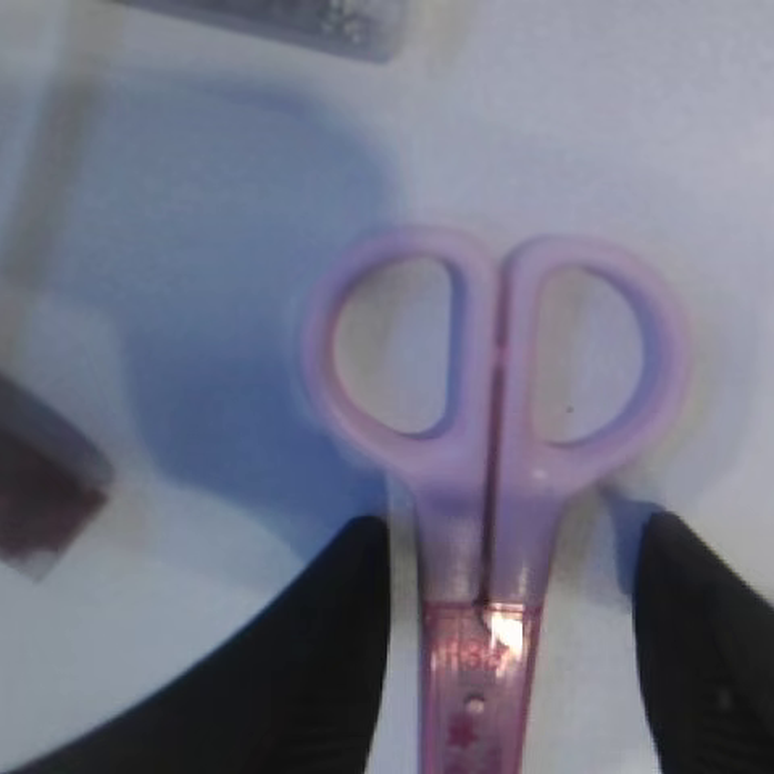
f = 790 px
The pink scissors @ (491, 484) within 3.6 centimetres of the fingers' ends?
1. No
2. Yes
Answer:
2
